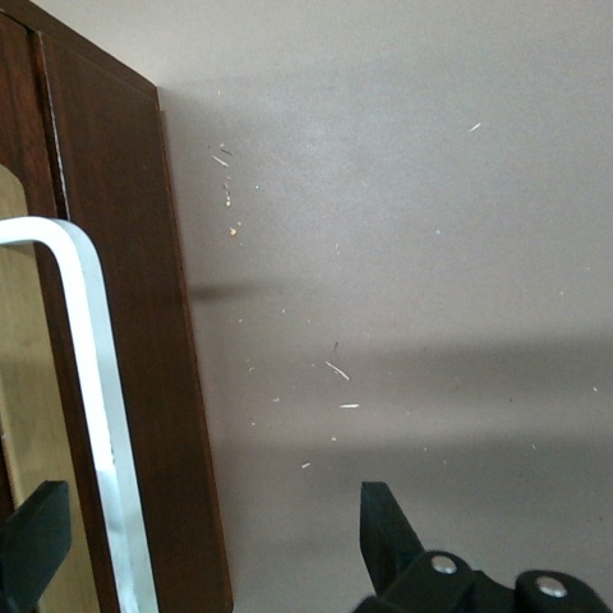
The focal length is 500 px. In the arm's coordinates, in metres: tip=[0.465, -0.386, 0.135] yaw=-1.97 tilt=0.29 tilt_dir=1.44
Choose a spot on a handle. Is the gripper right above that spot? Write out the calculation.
Handle: at (97, 370)
Where the gripper would land: (297, 376)
Gap right in the image ~ -0.034 m
Gap up in the image ~ 0.045 m
Image right, in the arm's axes = (cos(yaw), sin(yaw)) = (cos(-1.97), sin(-1.97)) = (-0.389, -0.921)
Image up, in the arm's axes = (-sin(yaw), cos(yaw)) = (0.921, -0.389)
Move = gap right * image right + gap up * image up = -0.034 * (-0.389, -0.921) + 0.045 * (0.921, -0.389) = (0.055, 0.014) m
Goal = tip + move = (0.465, -0.386) + (0.055, 0.014) = (0.520, -0.372) m
Length of the move = sqrt(0.055**2 + 0.014**2) = 0.057 m
Lined up (within 0.02 m)? 0.057 >= 0.02, so no
